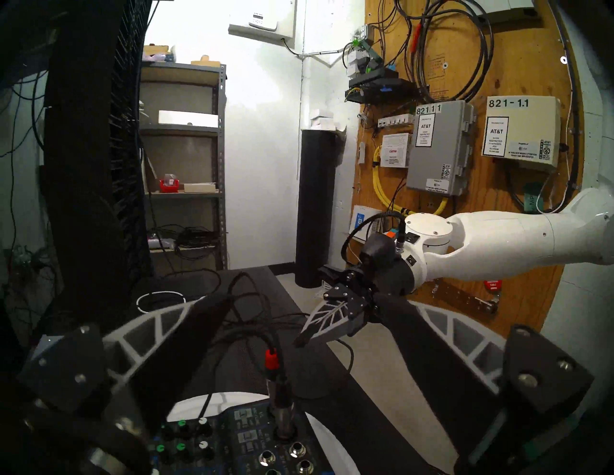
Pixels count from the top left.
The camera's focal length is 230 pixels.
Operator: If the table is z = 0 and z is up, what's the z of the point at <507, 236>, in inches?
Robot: ~8.5 inches
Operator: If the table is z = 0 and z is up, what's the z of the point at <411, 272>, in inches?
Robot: ~6.2 inches
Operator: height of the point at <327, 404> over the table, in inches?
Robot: ~0.0 inches
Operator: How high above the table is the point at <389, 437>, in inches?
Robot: ~0.0 inches
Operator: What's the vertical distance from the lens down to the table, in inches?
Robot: ~10.9 inches
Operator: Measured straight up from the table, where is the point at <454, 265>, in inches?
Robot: ~6.5 inches
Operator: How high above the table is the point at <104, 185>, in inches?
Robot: ~9.2 inches
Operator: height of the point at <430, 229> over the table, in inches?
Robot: ~8.1 inches
